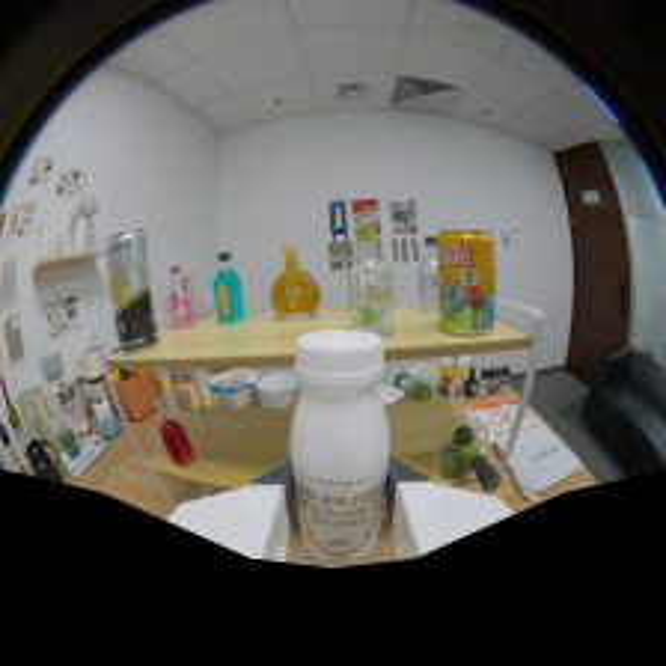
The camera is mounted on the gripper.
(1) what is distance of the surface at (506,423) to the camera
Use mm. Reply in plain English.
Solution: Along the camera's viewing axis, the surface at (506,423) is 533 millimeters out.
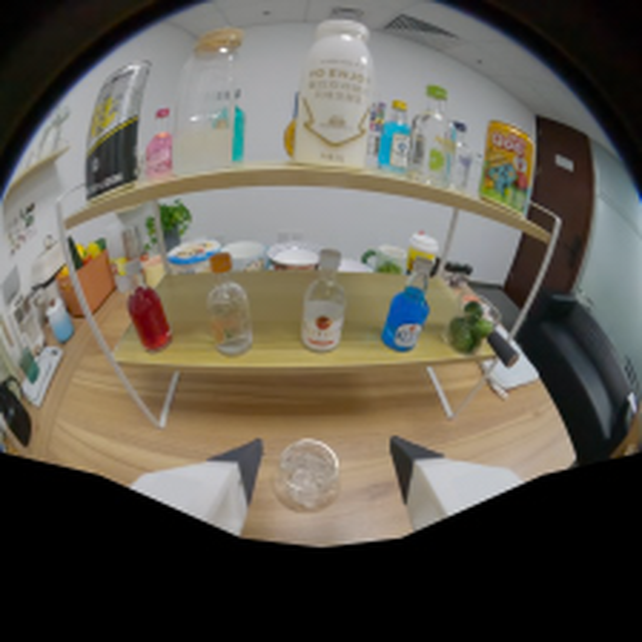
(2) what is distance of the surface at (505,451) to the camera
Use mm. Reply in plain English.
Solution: Along the camera's viewing axis, the surface at (505,451) is 302 millimeters out.
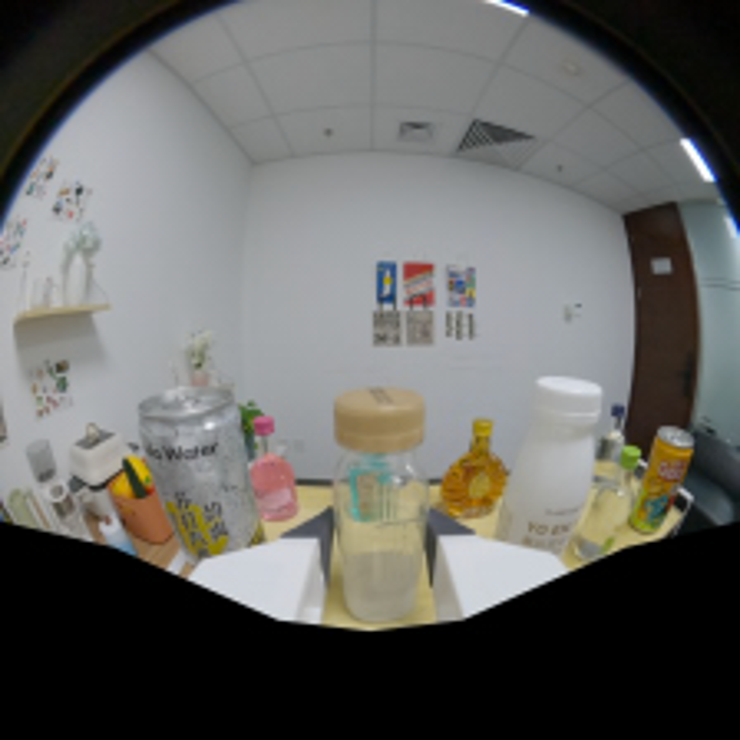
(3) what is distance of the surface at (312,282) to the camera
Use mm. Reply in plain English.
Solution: Along the camera's viewing axis, the surface at (312,282) is 1861 millimeters out.
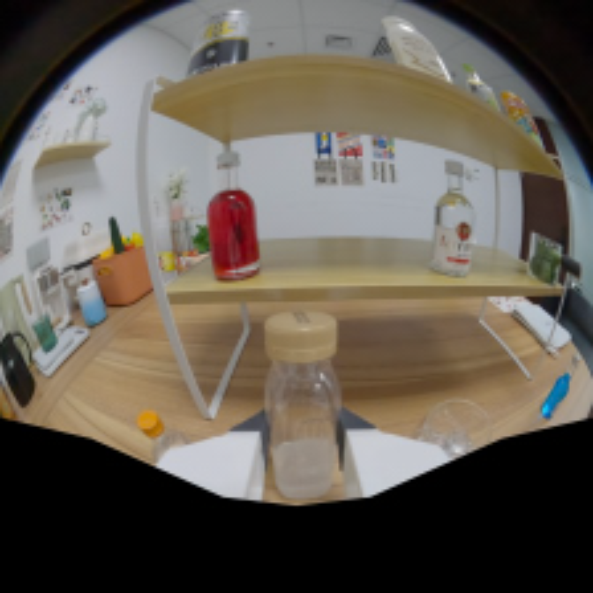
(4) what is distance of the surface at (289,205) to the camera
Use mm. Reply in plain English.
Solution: Along the camera's viewing axis, the surface at (289,205) is 1841 millimeters out.
